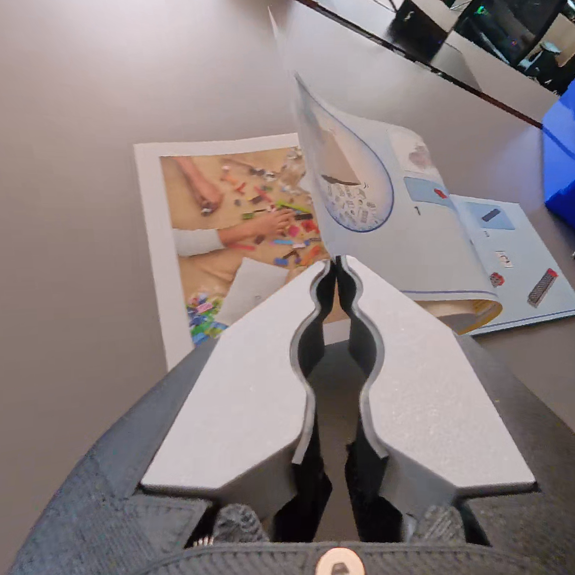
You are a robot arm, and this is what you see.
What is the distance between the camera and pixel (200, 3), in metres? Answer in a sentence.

Pixel (200, 3) lies at roughly 0.318 m from the camera.

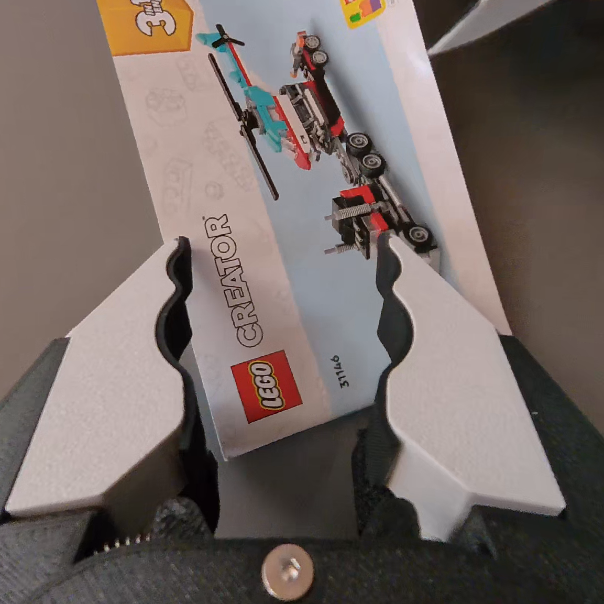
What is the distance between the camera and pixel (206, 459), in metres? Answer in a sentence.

Pixel (206, 459) lies at roughly 0.140 m from the camera.

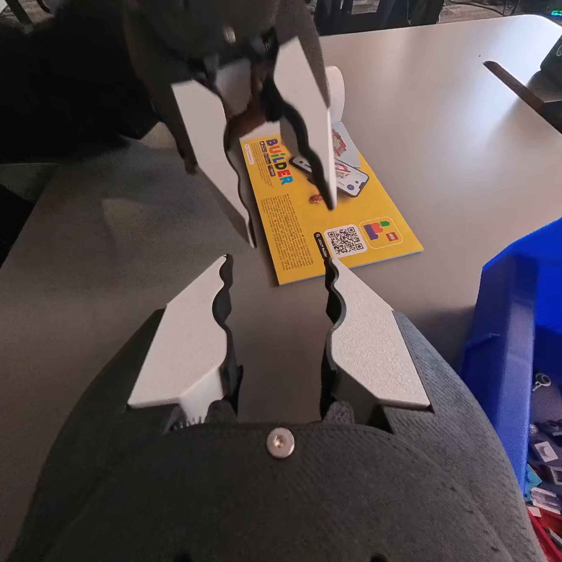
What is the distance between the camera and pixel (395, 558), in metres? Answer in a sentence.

Pixel (395, 558) lies at roughly 0.037 m from the camera.

